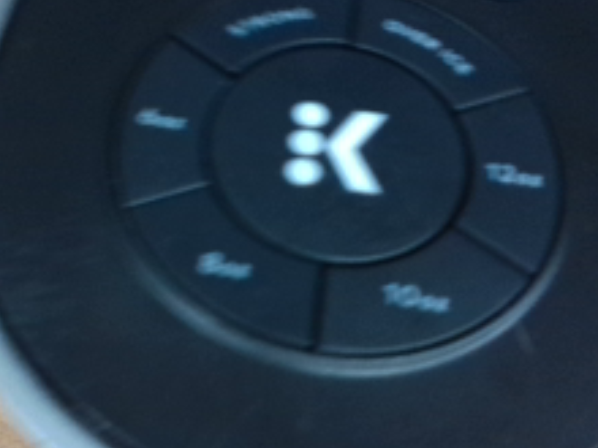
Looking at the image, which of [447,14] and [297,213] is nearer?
[297,213]

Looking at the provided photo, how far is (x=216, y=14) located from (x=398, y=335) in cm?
6.1

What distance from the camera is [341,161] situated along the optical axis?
0.411 ft

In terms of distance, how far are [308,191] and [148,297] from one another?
28mm

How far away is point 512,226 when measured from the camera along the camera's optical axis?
12.3 centimetres

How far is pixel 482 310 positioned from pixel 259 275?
31 millimetres

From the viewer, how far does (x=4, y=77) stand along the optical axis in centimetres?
12.7

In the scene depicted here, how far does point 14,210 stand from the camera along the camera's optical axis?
11.6 centimetres

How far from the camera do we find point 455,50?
0.454 ft

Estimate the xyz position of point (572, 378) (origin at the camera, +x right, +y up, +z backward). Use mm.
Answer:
(36, -21, -112)

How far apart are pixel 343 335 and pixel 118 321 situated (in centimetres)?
3.0

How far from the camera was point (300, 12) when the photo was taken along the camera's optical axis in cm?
13.9

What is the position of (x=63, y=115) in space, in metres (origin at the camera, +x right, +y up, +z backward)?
(-0.035, 0.016, -0.125)

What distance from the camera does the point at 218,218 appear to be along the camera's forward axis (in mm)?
119

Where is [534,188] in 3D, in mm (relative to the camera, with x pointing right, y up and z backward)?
(35, 5, -126)

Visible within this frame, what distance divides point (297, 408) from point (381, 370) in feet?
0.041

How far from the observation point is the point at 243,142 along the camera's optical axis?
12.5 cm

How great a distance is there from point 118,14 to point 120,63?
0.033 feet

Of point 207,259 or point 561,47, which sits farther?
point 561,47

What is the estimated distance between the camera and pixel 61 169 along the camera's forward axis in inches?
4.73
